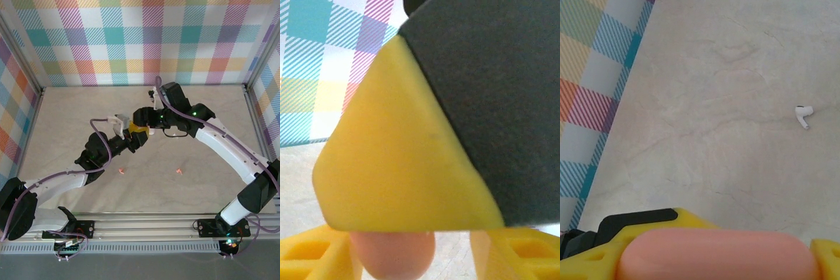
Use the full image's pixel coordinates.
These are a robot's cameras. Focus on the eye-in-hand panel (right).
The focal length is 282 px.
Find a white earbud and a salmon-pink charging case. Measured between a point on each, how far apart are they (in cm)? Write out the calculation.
White earbud: at (803, 114), depth ≈ 37.3 cm
Salmon-pink charging case: at (717, 265), depth ≈ 7.2 cm
Difference in the image plane ≈ 14.2 cm
Depth difference = 37.3 - 7.2 = 30.1 cm
Straight-line distance = sqrt(difference in the image plane^2 + depth difference^2) = sqrt(14.2^2 + 30.1^2) = 33.3 cm
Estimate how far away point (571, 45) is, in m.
0.59
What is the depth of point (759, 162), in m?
0.41
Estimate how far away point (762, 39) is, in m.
0.45
